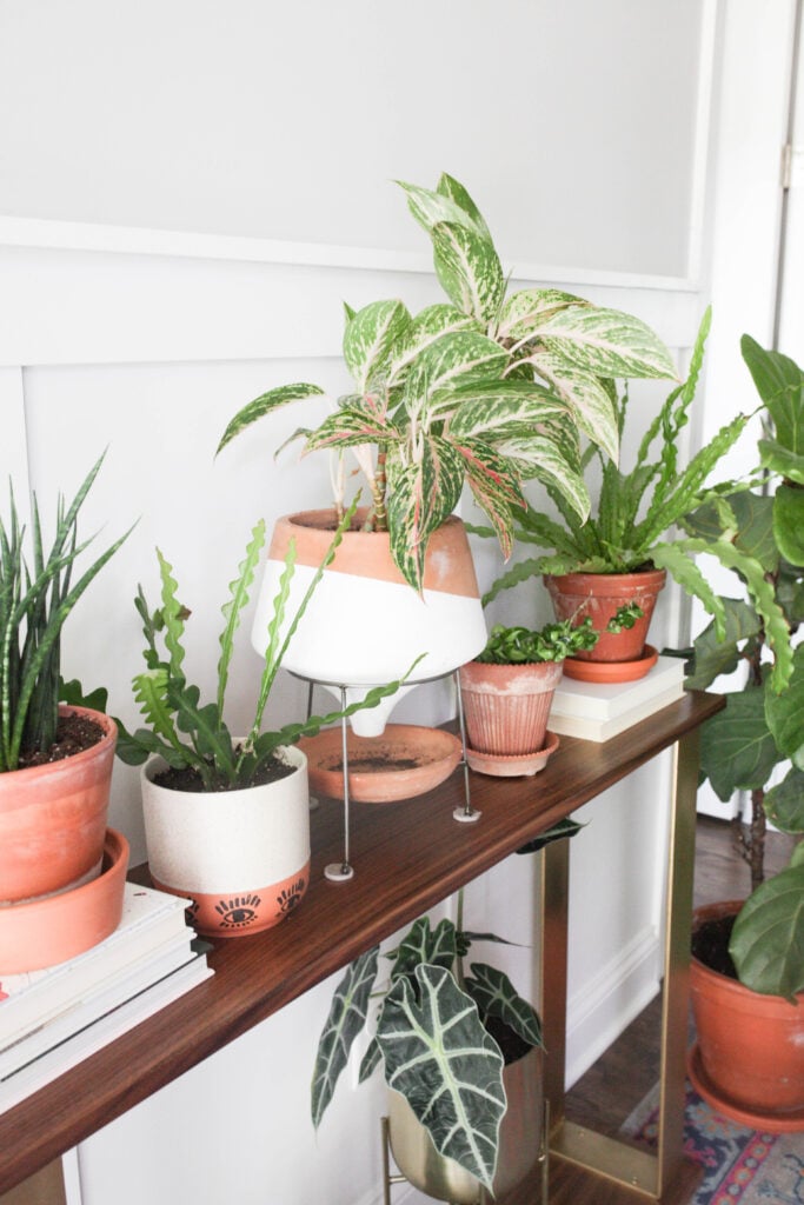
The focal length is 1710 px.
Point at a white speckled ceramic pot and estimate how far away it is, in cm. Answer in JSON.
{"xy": [231, 847], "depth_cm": 145.9}
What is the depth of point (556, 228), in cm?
229.0
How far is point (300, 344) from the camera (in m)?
1.808
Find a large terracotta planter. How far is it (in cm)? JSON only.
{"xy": [372, 611], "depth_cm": 157.5}
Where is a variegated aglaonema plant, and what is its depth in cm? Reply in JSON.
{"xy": [471, 388], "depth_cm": 150.6}
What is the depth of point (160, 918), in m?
1.392
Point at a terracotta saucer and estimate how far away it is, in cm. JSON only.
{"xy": [381, 761], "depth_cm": 175.5}
